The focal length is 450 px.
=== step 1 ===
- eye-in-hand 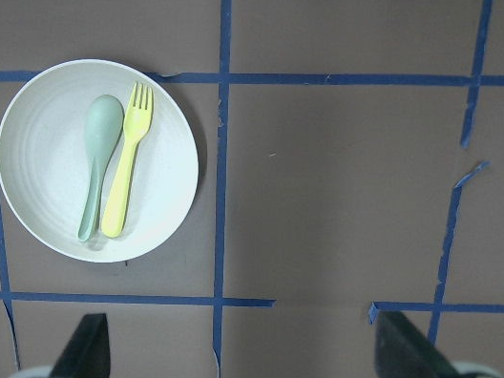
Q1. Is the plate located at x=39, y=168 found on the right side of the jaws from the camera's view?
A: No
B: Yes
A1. A

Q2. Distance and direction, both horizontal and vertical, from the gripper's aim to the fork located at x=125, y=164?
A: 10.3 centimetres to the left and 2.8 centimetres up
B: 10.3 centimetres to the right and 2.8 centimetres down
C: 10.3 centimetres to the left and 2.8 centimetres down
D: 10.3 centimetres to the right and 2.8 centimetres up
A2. A

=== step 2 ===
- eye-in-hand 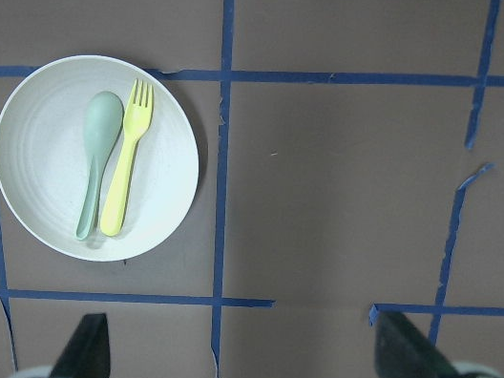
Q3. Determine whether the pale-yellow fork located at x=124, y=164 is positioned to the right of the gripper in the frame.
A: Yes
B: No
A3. B

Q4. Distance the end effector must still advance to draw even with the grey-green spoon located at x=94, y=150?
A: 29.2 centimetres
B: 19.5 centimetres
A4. A

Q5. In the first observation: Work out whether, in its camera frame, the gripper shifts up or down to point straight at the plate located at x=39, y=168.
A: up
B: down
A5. A

